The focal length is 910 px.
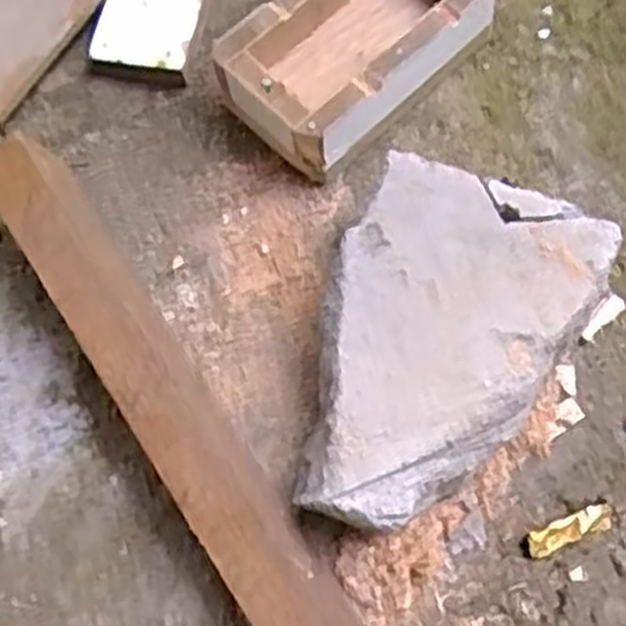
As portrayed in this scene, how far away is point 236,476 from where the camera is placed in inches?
18.49

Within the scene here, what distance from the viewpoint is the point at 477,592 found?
505 mm

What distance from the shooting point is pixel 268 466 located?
530 millimetres

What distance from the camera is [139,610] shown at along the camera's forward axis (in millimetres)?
507

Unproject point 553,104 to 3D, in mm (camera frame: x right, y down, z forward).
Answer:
(161, -139, 600)

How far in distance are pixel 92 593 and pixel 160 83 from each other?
1.066 feet

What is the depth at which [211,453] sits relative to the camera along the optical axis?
18.70 inches

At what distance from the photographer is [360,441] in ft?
1.501

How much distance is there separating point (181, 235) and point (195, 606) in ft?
0.744

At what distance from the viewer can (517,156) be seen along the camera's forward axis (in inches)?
23.20

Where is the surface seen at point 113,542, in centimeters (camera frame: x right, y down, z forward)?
(-11.2, 13.0, 52.2)

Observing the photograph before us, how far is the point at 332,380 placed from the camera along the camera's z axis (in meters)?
0.471

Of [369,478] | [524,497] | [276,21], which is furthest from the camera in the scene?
[276,21]

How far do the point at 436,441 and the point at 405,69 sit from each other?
242 mm

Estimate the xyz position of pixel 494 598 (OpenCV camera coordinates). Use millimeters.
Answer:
(102, 160, 509)

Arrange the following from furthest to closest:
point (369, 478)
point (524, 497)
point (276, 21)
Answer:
point (276, 21)
point (524, 497)
point (369, 478)

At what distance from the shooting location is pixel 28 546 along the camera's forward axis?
1.729 feet

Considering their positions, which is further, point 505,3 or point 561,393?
point 505,3

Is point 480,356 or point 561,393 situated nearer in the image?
point 480,356

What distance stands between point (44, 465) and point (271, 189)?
219mm

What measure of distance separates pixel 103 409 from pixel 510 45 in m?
0.361

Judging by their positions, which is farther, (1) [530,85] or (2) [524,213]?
(1) [530,85]

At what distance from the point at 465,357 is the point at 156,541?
20.4 centimetres
